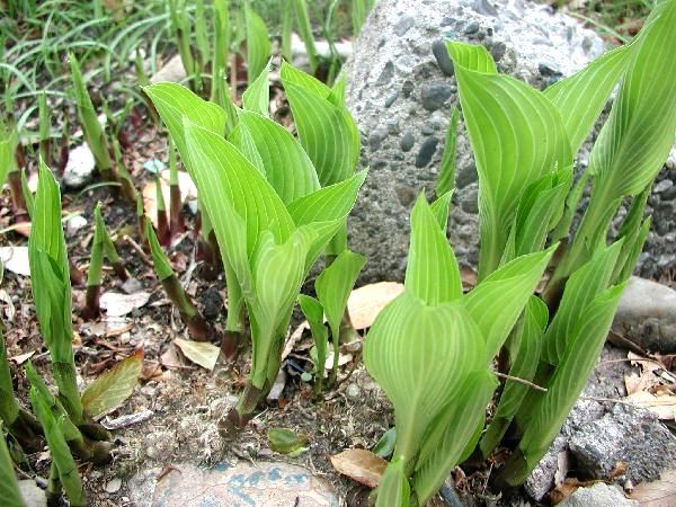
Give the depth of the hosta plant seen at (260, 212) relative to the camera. 57.6 centimeters
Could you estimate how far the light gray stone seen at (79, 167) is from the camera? 92.4 centimeters
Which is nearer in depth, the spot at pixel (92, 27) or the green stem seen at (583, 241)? the green stem seen at (583, 241)
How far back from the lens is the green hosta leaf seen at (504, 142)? 59.1 centimeters
